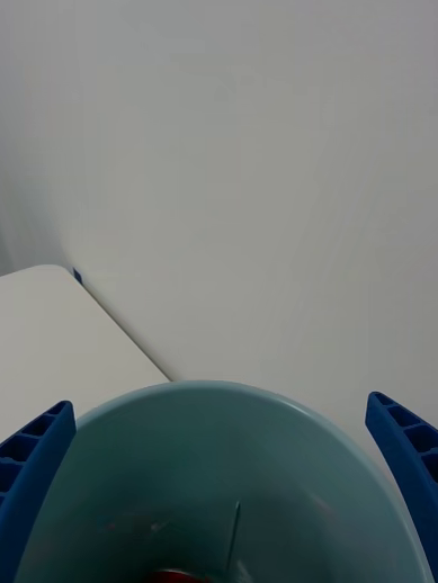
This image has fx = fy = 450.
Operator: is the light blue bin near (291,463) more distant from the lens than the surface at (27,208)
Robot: no
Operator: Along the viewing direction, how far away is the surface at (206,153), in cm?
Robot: 33.9 centimetres
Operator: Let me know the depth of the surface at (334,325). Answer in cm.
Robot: 29.9 centimetres
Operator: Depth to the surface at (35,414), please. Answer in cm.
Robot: 46.3 centimetres
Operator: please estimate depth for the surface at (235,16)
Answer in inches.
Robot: 10.6 inches
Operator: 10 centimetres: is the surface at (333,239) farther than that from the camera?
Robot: yes
